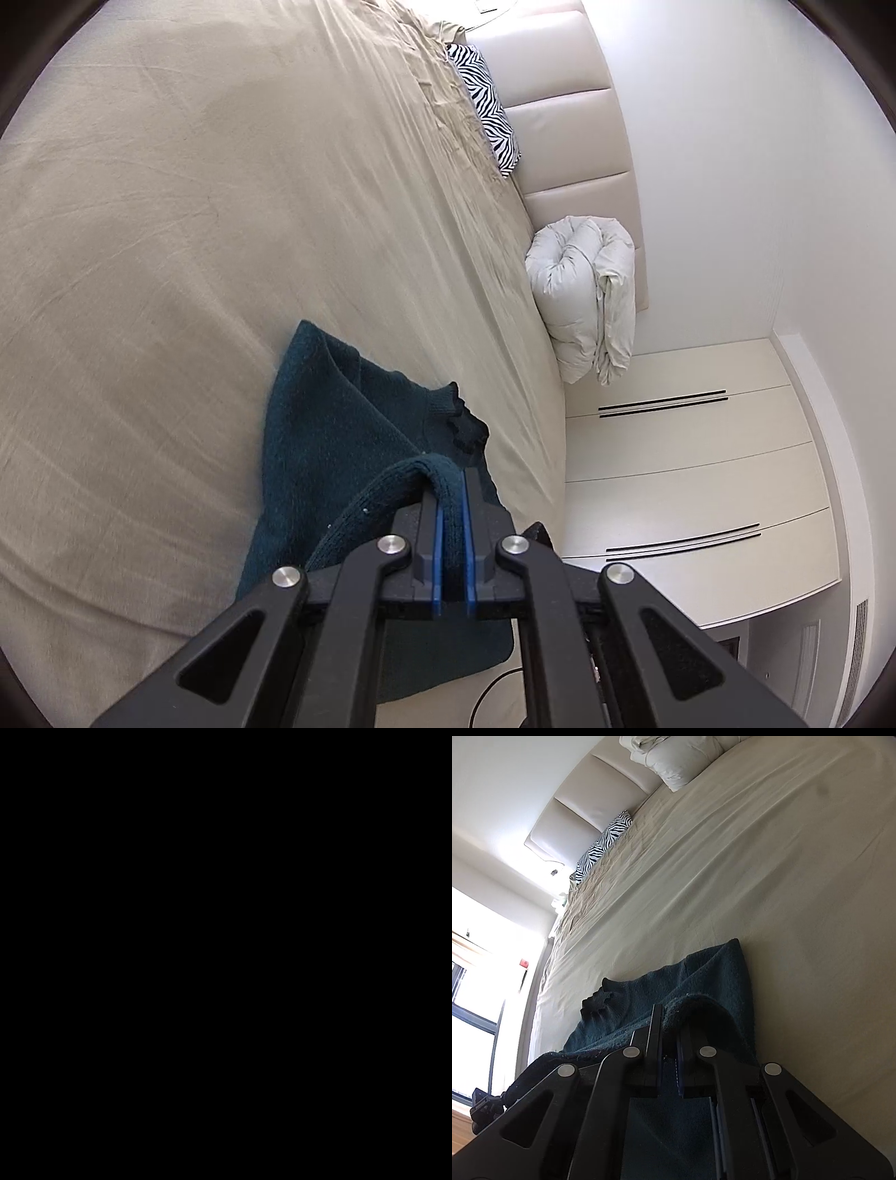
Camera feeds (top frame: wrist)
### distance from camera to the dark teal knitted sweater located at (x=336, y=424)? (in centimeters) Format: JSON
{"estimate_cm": 19.2}

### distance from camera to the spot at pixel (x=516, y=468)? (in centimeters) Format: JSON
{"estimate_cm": 62.1}

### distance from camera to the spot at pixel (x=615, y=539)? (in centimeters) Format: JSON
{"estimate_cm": 161.6}

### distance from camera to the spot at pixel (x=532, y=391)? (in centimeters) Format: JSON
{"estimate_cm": 87.2}

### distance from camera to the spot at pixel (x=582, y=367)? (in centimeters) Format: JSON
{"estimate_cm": 138.9}

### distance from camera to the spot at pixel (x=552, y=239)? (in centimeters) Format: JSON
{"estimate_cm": 132.0}

